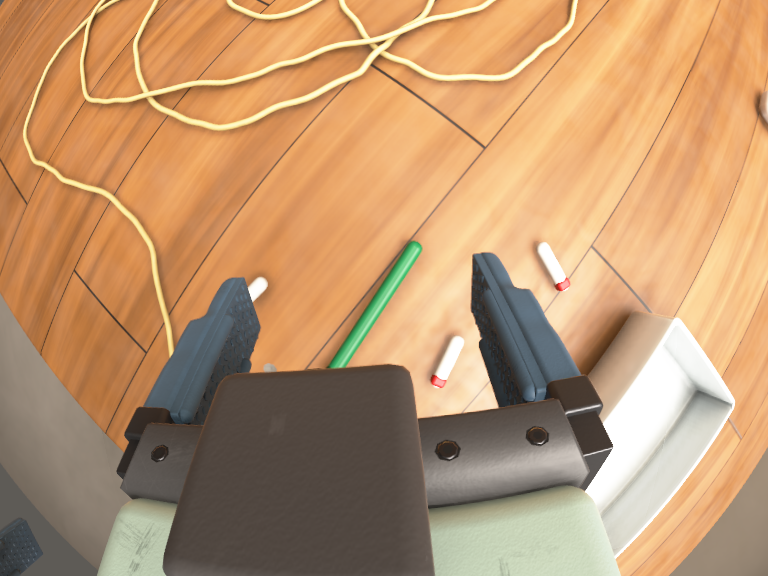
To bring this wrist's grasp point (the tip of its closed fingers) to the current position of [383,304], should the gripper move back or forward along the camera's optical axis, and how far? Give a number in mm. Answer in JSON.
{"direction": "forward", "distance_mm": 114}

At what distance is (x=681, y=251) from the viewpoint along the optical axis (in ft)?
0.918

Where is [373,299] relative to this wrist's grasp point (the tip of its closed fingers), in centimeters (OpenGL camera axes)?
(0.3, -0.6, -11.5)

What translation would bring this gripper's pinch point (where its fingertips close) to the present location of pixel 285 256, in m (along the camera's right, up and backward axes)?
(-0.065, 0.026, -0.122)

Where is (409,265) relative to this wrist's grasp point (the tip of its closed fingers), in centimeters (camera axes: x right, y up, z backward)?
(2.9, 1.8, -11.2)

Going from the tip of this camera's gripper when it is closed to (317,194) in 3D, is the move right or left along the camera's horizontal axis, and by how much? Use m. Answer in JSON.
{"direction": "left", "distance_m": 0.040}

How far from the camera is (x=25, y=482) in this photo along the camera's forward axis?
1.085 metres

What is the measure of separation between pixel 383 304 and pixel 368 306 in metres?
0.011

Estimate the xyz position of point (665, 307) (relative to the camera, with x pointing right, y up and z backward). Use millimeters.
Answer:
(264, -18, -283)

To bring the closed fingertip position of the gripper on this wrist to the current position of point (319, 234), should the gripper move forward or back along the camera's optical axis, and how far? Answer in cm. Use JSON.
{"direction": "forward", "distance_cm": 12.1}

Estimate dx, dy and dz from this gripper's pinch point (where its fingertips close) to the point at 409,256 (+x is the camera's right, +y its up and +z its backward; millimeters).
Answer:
(29, 25, -111)

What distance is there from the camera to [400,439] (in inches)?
1.73

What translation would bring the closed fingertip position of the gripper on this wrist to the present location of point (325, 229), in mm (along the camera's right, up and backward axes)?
(-34, 46, -121)

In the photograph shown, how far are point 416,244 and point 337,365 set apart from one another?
0.349ft

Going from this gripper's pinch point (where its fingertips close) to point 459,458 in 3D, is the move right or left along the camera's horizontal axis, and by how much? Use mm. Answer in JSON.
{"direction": "right", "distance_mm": 24}

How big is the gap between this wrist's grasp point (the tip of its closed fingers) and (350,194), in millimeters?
141

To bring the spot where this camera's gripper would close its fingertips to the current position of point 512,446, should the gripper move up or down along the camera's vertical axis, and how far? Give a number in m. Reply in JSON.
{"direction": "down", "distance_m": 0.028}

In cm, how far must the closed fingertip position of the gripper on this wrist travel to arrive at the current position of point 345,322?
12.9

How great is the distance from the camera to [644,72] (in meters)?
0.270
